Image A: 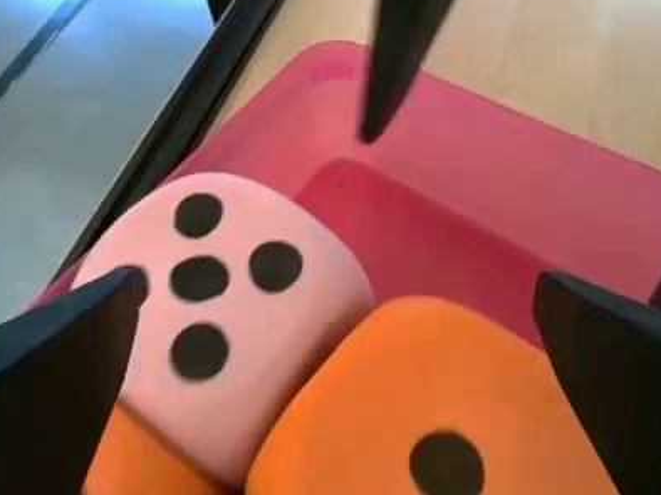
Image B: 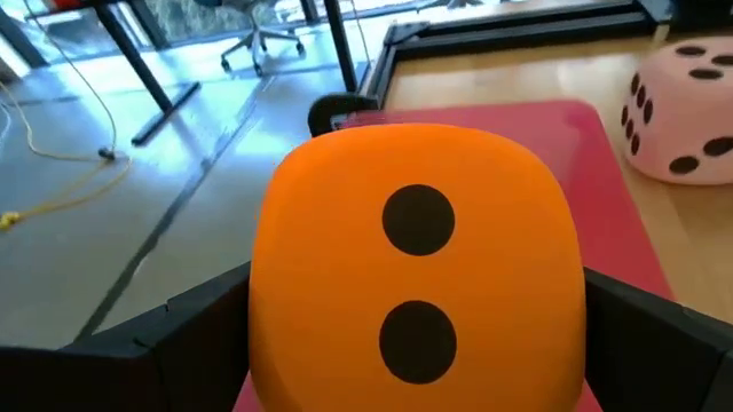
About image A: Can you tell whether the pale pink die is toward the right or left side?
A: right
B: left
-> B
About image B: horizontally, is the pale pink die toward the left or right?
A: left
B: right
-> B
